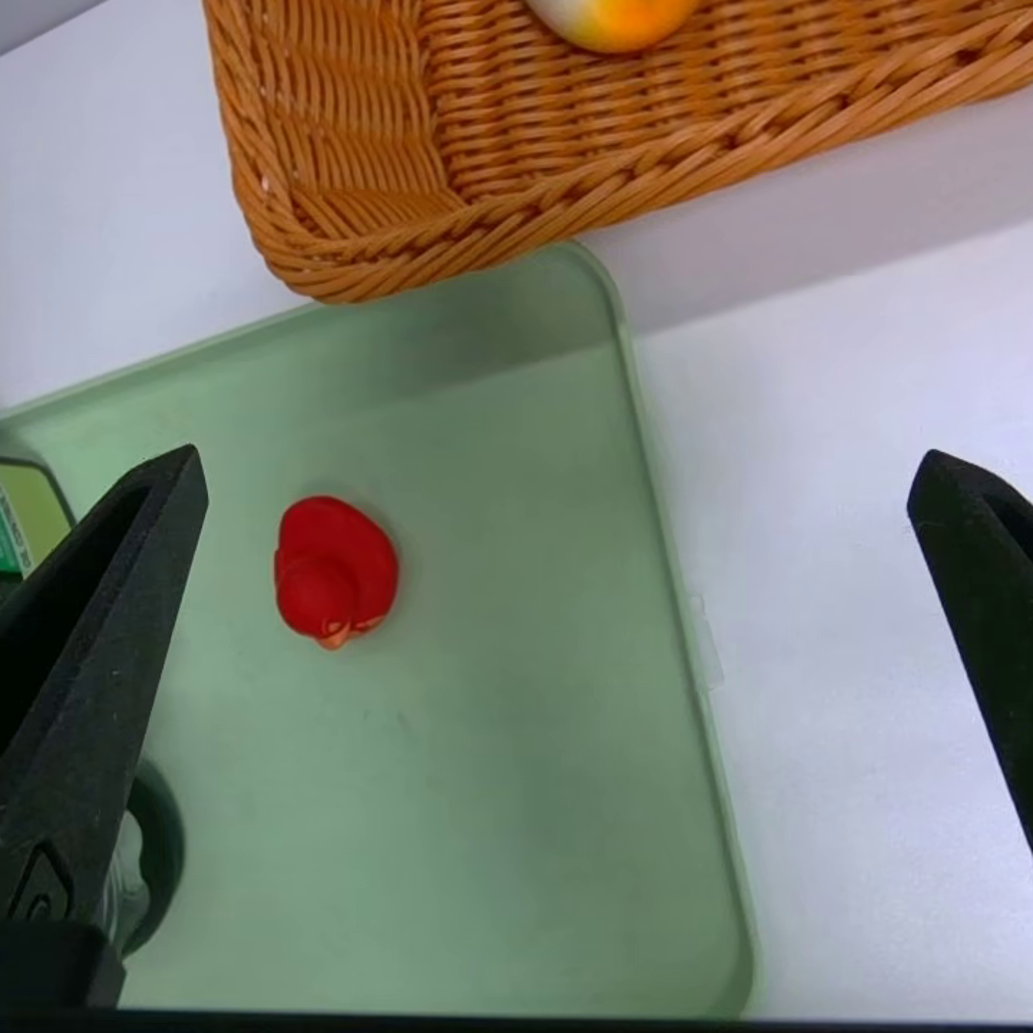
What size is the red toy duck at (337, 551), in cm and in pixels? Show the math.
Real size: about 5.2 cm
Endpoints: (337, 498), (337, 647)
Size in pixels = 647 - 498 = 149 px
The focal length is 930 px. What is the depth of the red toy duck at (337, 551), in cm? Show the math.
Depth = focal length * real size / size in pixels = 930 * 5.2 / 149 = 32.5 cm
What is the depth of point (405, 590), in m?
0.338
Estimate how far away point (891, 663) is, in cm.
28.1
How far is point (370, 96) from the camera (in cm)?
31.0
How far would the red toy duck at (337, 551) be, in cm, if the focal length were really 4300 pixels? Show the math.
Depth = focal length * real size / size in pixels = 4300 * 5.2 / 149 = 150.1 cm
